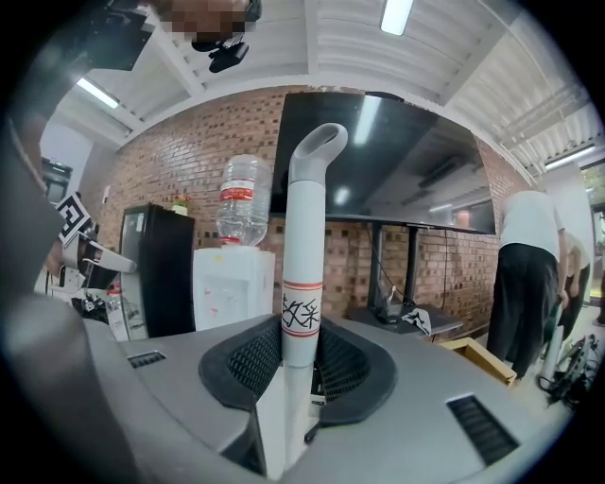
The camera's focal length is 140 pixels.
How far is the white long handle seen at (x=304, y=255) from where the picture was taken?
Around 80 mm.

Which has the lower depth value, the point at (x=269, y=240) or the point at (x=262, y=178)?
Should be the point at (x=262, y=178).

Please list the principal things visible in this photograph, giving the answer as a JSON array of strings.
["white cylindrical handle with a grey looped end", "black mesh gripper fingers", "water dispenser with a large bottle", "black cabinet resembling a small refrigerator", "large screen on a stand", "brick wall", "ceiling lights", "people", "open cardboard box"]

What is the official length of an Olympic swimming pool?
An Olympic swimming pool is 50 metres long.

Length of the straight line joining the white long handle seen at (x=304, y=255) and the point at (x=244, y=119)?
I'd say 1566 mm.

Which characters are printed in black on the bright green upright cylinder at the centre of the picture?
The cylinder is white, not green.

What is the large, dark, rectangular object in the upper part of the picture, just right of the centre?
It is a large flat display screen, such as a television.

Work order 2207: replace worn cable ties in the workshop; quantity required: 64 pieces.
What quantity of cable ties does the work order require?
The work order requires 64 pieces.

